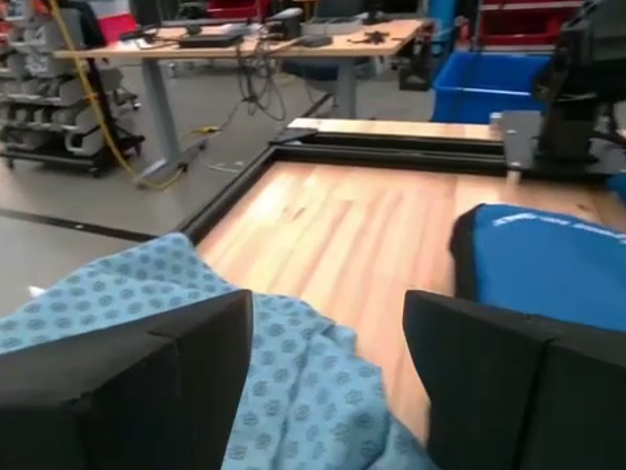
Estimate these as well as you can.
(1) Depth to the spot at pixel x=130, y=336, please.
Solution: 0.061 meters
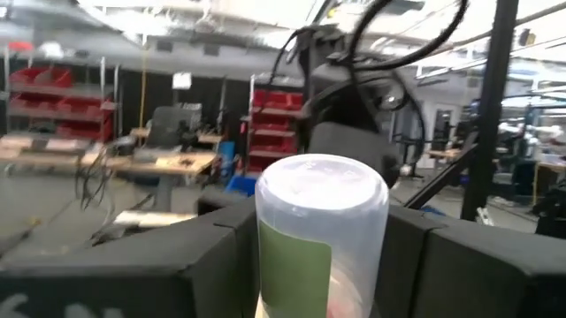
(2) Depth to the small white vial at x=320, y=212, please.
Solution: 0.075 meters
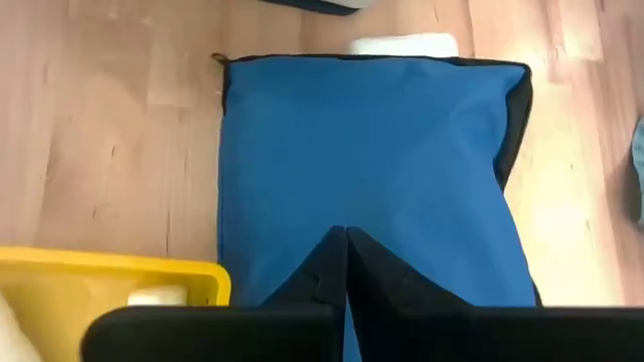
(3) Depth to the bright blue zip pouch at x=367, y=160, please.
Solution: 0.163 meters
